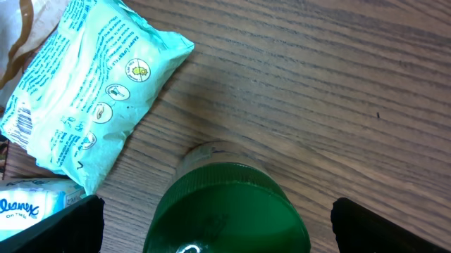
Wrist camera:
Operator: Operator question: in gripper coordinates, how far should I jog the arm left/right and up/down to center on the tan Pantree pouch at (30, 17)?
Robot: left: 0.118 metres and up: 0.074 metres
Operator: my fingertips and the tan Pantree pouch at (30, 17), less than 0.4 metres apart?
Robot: yes
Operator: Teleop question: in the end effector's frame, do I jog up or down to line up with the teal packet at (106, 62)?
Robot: up
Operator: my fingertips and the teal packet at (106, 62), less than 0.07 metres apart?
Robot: no
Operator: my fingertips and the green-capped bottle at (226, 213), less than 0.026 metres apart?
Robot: yes
